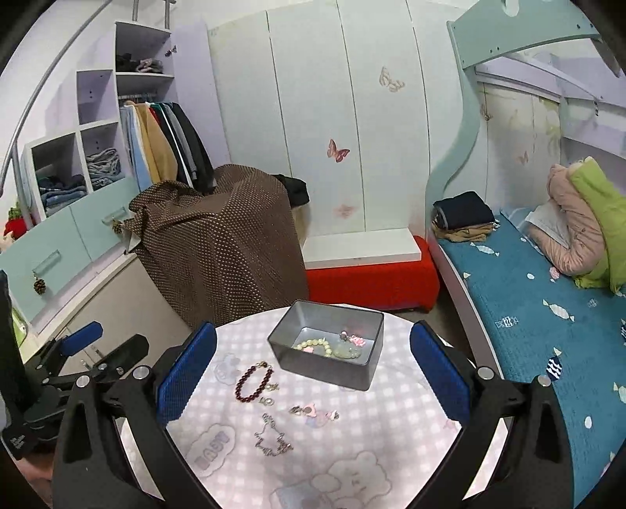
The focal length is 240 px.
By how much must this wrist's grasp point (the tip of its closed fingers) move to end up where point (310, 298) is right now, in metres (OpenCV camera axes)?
(-0.014, 0.196, 1.148)

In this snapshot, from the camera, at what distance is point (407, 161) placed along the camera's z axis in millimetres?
1192

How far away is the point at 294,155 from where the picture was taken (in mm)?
1269

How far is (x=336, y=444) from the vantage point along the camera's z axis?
223 millimetres

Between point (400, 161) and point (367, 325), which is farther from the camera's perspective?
point (400, 161)

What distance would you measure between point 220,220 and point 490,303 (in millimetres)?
953

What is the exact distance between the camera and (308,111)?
44.57 inches

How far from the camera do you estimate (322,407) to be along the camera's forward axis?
0.28 m

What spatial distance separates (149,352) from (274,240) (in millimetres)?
703

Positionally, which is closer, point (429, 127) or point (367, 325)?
point (367, 325)

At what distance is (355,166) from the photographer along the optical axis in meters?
1.26

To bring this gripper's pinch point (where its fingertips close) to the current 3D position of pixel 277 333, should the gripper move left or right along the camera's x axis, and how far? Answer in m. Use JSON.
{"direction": "left", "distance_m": 0.053}

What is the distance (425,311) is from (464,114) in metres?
1.15

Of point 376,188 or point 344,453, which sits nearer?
point 344,453

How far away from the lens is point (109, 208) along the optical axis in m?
0.70

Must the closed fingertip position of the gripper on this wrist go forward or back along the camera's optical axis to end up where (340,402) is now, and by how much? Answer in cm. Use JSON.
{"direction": "forward", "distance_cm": 14.8}

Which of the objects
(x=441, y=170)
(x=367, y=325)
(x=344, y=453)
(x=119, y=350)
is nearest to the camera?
(x=119, y=350)

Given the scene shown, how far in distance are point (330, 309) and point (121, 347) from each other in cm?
28.8

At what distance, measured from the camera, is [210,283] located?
79.3cm

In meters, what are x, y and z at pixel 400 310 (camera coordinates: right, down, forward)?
(0.506, 0.324, 1.317)

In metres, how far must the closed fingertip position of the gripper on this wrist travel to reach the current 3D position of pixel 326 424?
0.22

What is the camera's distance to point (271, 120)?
3.858 feet

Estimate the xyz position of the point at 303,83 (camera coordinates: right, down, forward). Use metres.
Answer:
(-0.049, -0.914, 1.053)

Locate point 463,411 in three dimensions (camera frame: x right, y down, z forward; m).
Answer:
(0.049, 0.051, 0.055)

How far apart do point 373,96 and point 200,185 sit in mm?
1037

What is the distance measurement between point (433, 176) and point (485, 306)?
801 millimetres

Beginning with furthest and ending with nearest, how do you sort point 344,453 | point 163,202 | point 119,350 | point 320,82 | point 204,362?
point 320,82 → point 163,202 → point 344,453 → point 119,350 → point 204,362
